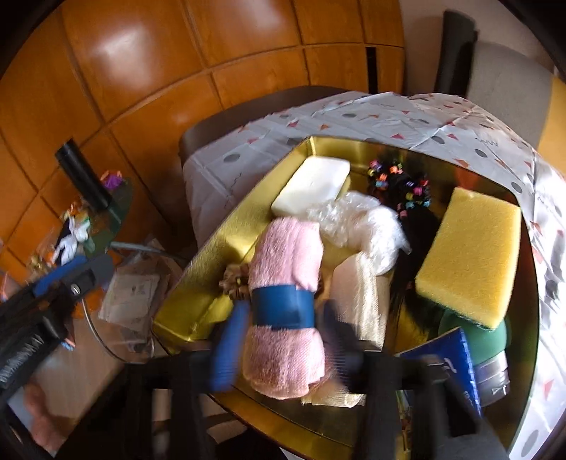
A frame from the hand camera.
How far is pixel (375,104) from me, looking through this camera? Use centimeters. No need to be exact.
~42 cm
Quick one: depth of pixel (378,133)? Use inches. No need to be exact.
~13 in
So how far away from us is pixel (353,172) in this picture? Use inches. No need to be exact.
~10 in
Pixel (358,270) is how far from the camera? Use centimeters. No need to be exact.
~14 cm
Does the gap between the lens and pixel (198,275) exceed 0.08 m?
yes
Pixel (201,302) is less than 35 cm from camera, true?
yes
